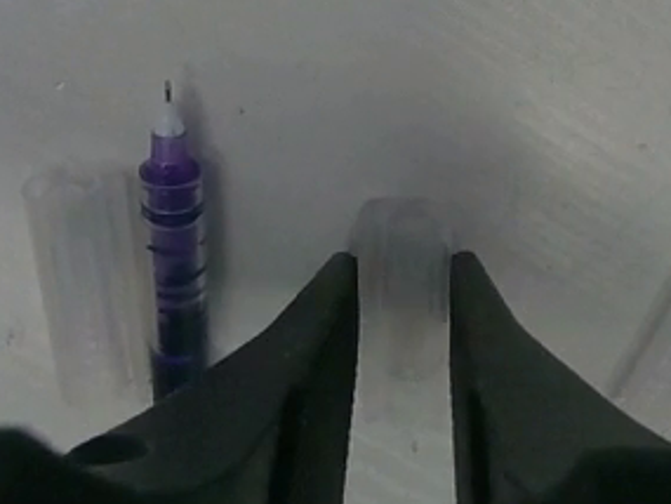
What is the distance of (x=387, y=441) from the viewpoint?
172 millimetres

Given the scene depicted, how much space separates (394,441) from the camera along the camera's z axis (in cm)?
17.2

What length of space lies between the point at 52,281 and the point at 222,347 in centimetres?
3.0

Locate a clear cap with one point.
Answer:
(401, 269)

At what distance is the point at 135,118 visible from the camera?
5.53 inches

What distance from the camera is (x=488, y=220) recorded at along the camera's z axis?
0.15 metres

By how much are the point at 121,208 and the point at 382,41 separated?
0.162ft

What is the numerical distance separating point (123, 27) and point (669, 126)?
8.3cm

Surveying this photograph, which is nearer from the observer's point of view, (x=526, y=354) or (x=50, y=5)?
(x=526, y=354)

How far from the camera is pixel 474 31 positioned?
0.13m

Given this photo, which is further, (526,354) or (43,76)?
(43,76)

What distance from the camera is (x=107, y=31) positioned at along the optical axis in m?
0.13

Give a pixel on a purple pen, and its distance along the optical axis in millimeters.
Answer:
[173,241], 145 millimeters

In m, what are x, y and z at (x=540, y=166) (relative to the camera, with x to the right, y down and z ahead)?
(0.032, -0.013, 0.141)

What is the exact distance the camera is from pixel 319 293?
0.13m

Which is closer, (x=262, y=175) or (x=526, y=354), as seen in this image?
(x=526, y=354)

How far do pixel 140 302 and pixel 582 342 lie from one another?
75 millimetres

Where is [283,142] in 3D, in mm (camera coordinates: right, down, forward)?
(-8, -17, 141)

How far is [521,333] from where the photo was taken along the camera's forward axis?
112 millimetres
